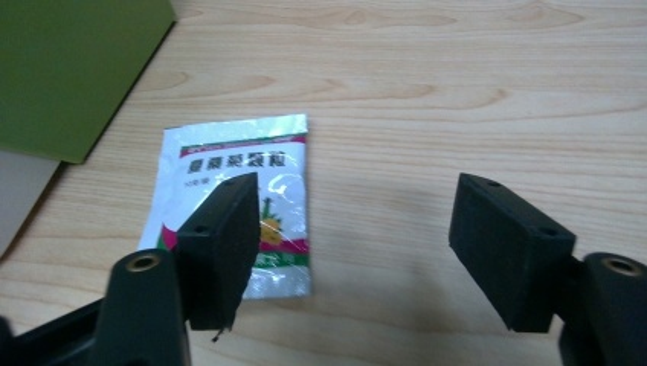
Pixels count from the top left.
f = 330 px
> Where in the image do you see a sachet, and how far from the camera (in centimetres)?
(235, 160), 14.3 centimeters
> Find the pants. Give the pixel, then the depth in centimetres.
Not in this picture
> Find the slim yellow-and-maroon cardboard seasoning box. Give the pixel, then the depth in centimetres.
Slim yellow-and-maroon cardboard seasoning box not visible
